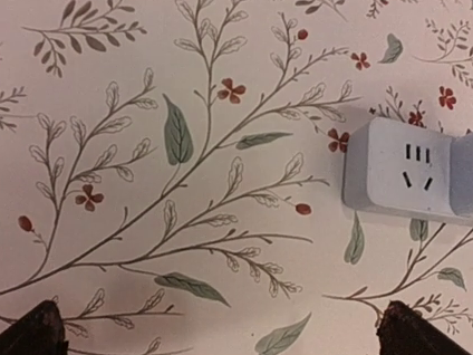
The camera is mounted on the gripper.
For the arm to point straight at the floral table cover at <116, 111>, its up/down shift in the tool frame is 21 mm up.
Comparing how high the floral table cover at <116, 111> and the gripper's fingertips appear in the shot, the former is higher.
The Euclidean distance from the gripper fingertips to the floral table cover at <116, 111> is 119 mm.
